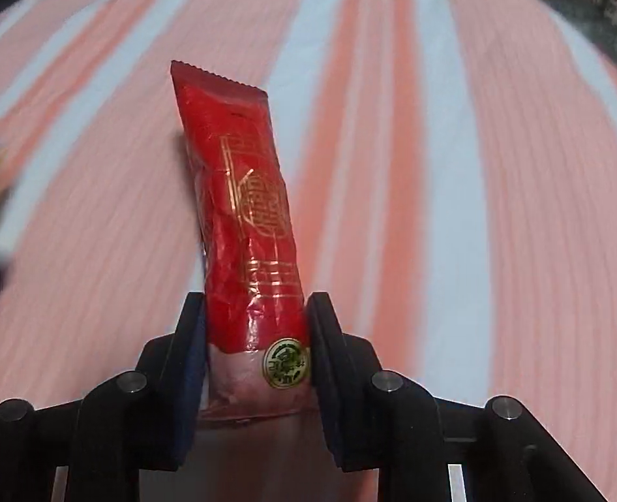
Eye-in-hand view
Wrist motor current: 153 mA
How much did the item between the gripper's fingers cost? The photo can't show what it cost.
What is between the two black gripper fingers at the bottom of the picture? A red packet with gold markings
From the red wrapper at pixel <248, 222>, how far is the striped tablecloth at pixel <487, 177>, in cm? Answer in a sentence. The red wrapper at pixel <248, 222> and the striped tablecloth at pixel <487, 177> are 10.5 centimetres apart.
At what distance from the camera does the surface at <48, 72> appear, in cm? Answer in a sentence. In this image, the depth of the surface at <48, 72> is roughly 19.4 centimetres.
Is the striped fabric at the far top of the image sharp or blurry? Blurry
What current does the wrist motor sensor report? 153 mA
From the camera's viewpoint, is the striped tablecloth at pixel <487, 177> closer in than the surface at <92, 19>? Yep
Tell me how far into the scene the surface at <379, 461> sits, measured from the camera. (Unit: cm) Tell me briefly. The scene depth at the surface at <379, 461> is 7.0 centimetres.
